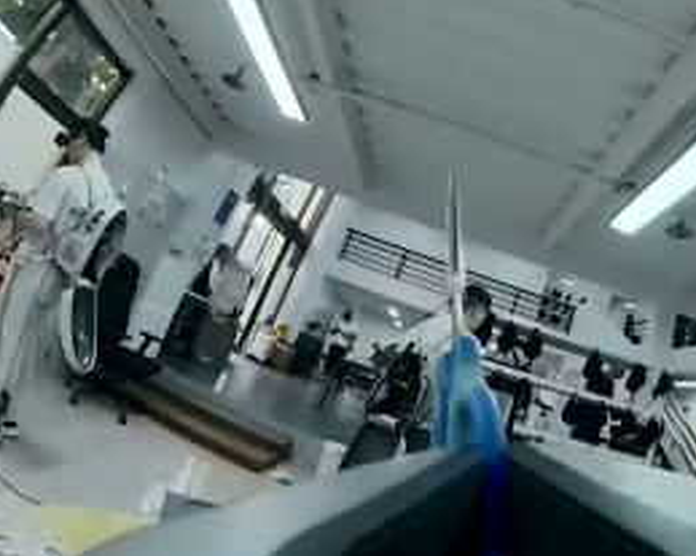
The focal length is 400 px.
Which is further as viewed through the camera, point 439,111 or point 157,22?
point 157,22

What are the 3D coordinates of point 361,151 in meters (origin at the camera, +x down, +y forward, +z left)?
(-1.064, 3.378, -0.085)

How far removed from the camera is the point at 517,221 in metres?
3.518

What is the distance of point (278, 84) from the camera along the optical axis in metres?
2.434

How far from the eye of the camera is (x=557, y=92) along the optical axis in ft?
6.022

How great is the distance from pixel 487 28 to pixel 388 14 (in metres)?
0.562

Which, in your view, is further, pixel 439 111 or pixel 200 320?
pixel 200 320

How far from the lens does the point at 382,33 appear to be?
81.82 inches

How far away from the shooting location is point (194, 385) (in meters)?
3.821

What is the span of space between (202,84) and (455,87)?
8.588ft

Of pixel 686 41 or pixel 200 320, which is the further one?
pixel 200 320

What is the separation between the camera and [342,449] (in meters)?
3.033

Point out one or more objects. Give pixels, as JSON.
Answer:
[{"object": "scissors", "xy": [460, 363]}]

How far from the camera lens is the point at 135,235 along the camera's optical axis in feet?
11.089

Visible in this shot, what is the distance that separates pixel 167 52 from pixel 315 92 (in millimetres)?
1461

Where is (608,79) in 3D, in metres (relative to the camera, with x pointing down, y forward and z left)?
(-0.992, 1.561, -1.238)

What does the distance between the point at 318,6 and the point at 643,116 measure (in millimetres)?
1811

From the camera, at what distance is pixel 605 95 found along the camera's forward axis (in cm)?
166.6
